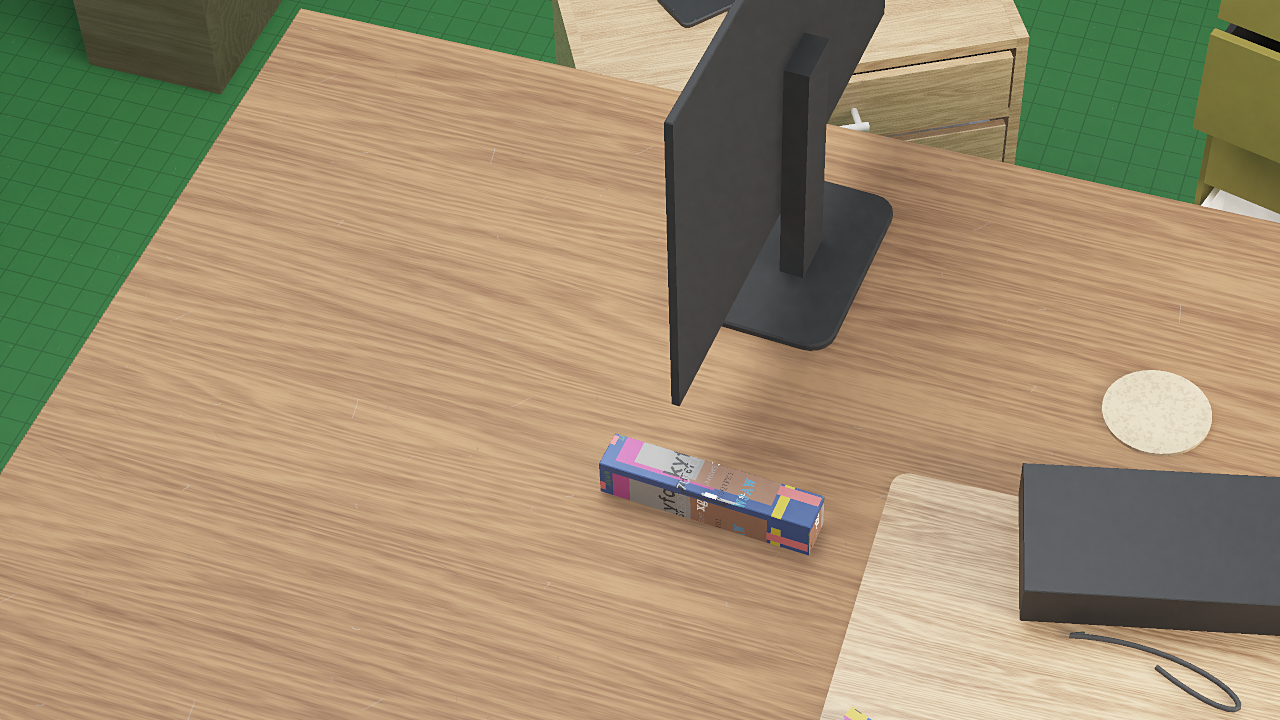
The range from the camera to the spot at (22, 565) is 7.7ft.
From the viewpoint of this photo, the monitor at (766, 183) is 7.9ft away.
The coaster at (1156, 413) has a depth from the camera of 8.0ft.
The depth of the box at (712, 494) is 7.6ft.
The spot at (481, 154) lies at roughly 8.8ft from the camera.
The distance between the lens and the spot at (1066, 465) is 7.7ft.
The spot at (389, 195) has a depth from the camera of 8.7ft.
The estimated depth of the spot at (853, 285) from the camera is 8.3ft.
